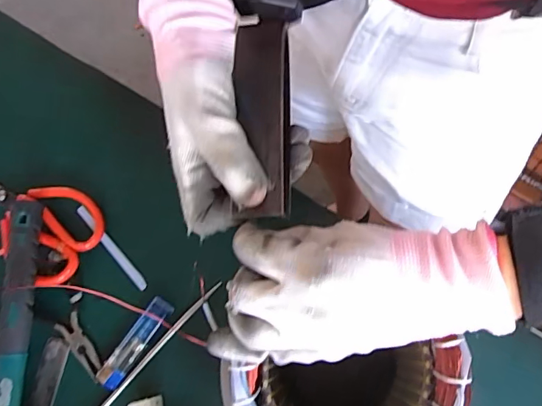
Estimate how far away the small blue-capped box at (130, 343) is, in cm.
42.3
